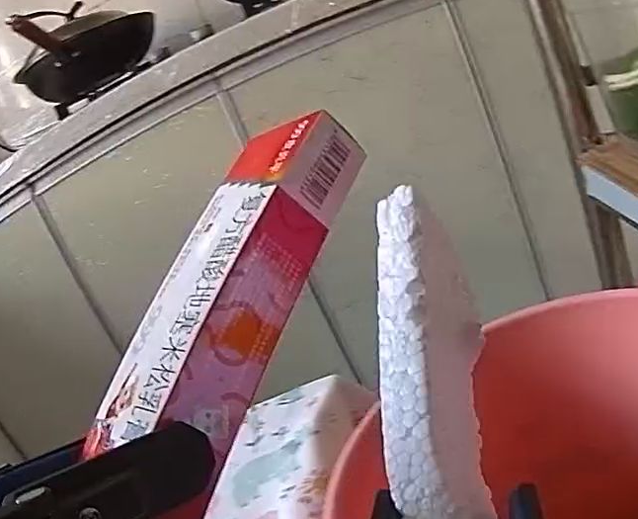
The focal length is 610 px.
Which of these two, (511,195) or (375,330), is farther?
(375,330)

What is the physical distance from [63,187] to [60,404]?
45.1 centimetres

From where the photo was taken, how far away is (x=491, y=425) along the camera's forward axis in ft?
1.049

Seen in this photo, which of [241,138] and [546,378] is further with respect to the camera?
[241,138]

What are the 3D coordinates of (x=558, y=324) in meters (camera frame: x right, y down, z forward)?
(0.127, 0.033, 0.305)

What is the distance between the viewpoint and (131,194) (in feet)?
3.415

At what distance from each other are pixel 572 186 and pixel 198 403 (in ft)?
3.318

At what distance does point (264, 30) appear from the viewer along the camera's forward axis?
37.06 inches

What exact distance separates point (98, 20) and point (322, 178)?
1.152 meters

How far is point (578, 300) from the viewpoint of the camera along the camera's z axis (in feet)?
0.980

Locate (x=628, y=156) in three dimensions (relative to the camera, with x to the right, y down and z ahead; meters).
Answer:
(0.253, -0.094, 0.459)

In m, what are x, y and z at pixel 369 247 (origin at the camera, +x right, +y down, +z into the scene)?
(0.089, -0.021, 1.070)

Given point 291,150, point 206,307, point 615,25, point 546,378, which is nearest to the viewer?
point 206,307

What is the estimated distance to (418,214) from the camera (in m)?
0.141

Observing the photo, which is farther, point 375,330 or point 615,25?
point 375,330

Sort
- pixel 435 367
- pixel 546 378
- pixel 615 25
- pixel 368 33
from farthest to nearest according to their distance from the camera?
pixel 368 33 > pixel 615 25 > pixel 546 378 > pixel 435 367

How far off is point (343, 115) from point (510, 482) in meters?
0.770

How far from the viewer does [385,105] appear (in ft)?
3.243

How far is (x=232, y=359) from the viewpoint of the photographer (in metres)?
0.163

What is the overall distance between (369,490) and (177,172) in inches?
33.40

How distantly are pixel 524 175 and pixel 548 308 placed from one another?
776mm

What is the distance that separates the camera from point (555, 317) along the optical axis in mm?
304

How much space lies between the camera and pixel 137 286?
1095 millimetres
